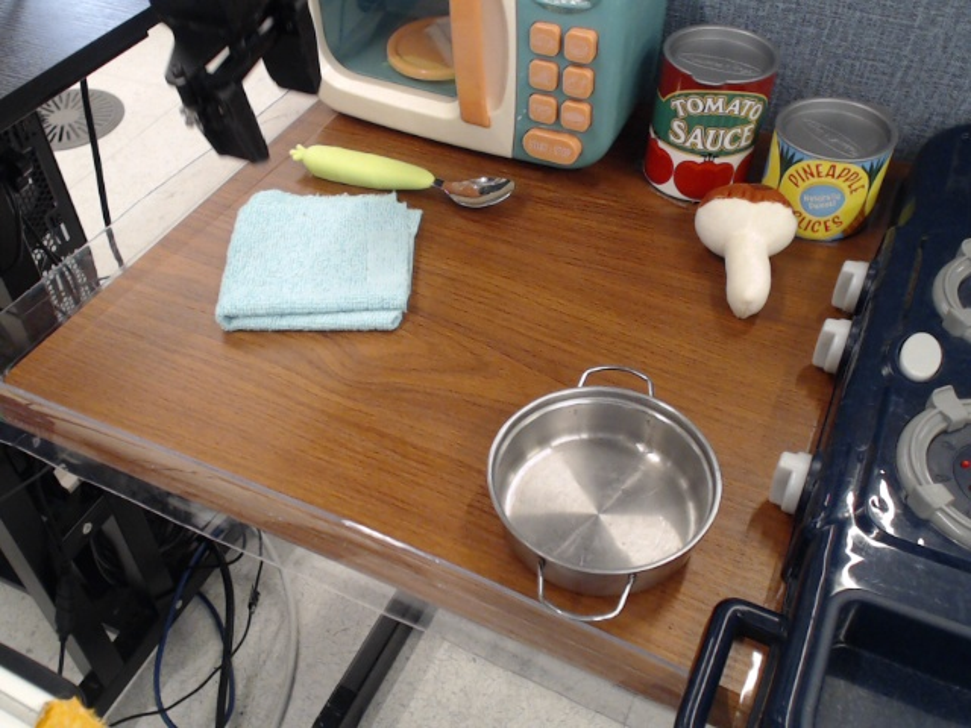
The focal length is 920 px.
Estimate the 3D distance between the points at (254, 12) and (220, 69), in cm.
3.1
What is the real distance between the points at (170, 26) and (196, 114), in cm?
4.6
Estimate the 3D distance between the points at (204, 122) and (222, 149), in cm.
4.1
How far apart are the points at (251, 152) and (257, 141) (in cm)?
0.6
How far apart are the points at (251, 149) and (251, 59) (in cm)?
4.3
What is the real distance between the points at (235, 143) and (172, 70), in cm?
5.5
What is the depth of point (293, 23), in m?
0.462
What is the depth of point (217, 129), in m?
0.457
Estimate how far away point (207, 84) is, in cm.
42.2
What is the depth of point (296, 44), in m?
0.473
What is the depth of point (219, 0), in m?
0.412
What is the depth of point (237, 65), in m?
0.440
